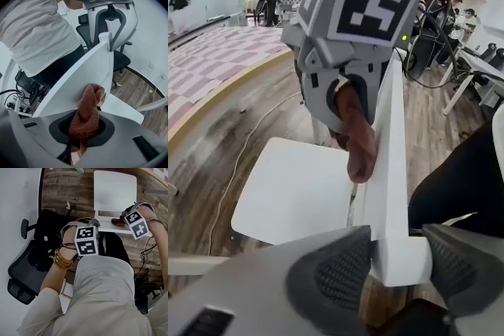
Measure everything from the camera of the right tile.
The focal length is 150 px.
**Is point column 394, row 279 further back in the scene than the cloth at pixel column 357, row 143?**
no

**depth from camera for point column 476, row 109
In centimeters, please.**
159.6 cm

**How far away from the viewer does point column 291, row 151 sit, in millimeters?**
643 mm

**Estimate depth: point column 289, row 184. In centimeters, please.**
57.3 cm

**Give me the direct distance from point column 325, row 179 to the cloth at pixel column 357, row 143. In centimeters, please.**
41.6 cm

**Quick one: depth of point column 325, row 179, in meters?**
0.583 m

